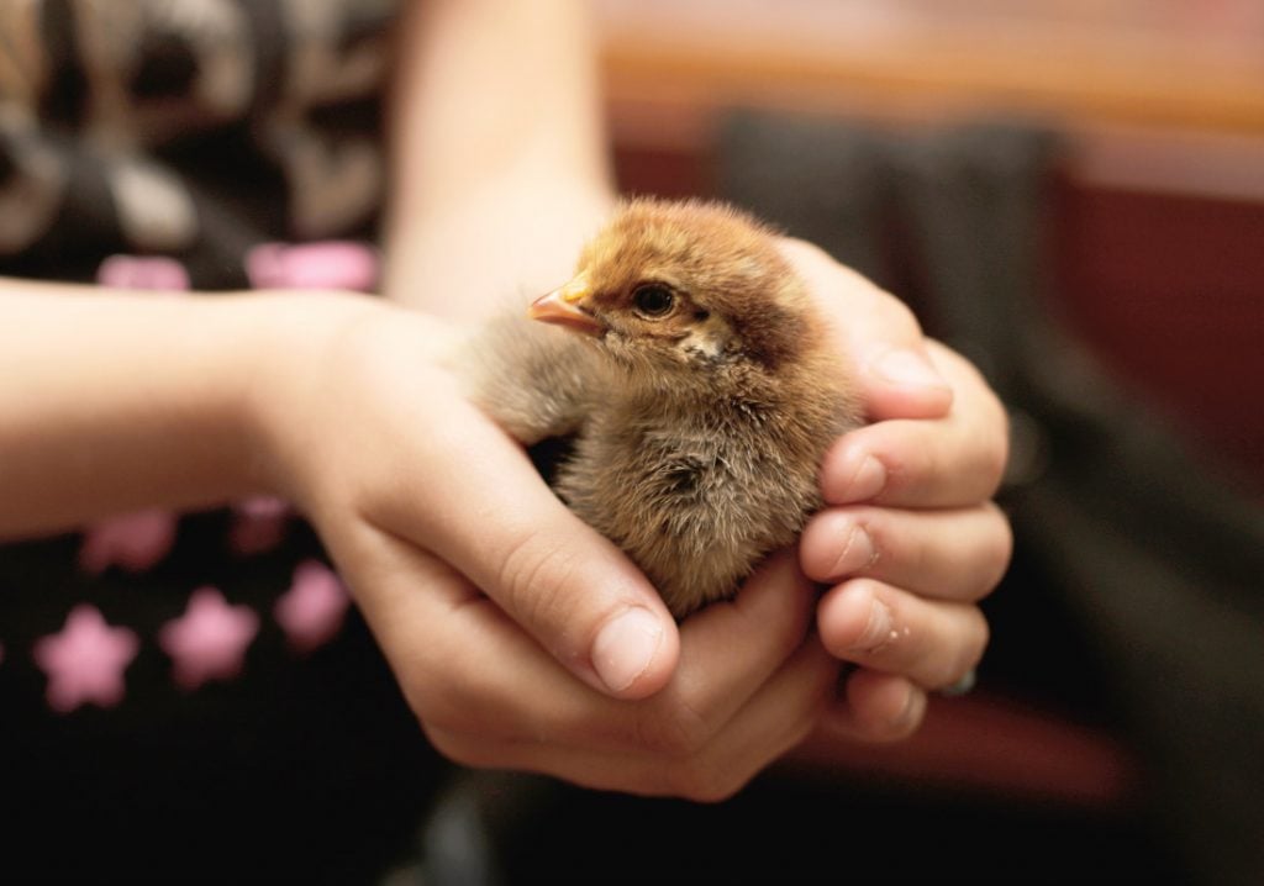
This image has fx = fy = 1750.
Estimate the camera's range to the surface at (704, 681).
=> 0.284 m
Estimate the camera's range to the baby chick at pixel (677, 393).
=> 0.293 m
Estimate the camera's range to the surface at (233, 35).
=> 0.352 m
